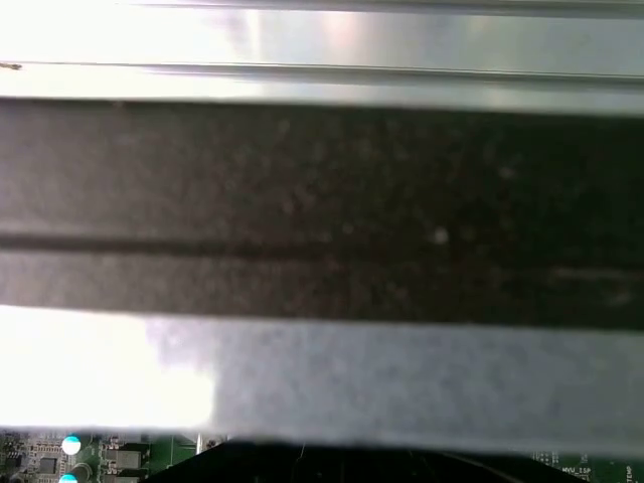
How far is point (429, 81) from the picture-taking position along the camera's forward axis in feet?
0.655

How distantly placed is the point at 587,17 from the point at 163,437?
28.1cm

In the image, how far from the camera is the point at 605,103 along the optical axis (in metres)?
0.194

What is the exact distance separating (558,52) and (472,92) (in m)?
0.047

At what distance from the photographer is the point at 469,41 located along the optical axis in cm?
19.9

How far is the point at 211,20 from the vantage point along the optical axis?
0.204 m

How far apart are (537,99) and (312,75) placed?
11.4 cm

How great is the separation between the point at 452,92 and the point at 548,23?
5.9 cm

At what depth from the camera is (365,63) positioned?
20.1cm

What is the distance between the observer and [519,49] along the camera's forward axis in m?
0.198

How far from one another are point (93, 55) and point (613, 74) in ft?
0.866

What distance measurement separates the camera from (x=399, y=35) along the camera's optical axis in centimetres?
20.1

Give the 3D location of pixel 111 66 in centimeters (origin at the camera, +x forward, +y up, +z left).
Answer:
(20.7, 9.4, 11.1)

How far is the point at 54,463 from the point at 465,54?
265mm

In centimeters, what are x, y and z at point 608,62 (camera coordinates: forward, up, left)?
(19.5, 9.1, -14.2)

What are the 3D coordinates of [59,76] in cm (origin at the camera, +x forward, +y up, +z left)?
(20.8, 9.0, 13.8)

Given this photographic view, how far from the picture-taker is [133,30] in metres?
0.205

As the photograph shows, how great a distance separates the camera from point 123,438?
0.161 m
